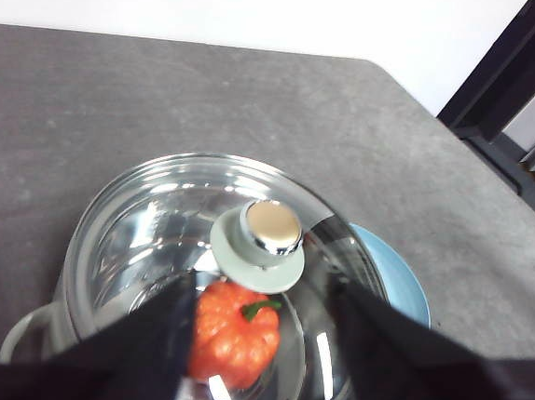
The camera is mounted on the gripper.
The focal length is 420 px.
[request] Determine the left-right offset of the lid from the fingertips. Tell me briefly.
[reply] Measured left/right from the fingertips, the lid sits 2.5 centimetres to the left.
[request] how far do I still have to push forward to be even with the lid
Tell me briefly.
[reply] The axial distance from the jaws to the lid is 16.2 centimetres.
